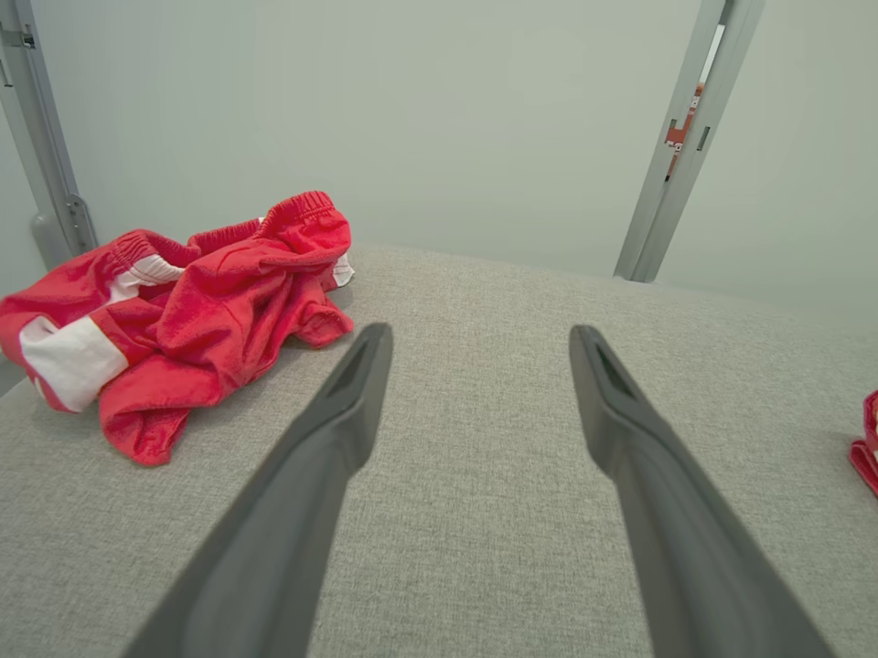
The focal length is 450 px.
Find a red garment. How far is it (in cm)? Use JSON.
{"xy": [151, 325], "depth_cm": 23.9}
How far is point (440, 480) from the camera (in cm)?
22.4
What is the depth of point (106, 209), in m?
0.798
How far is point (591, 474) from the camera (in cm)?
23.7
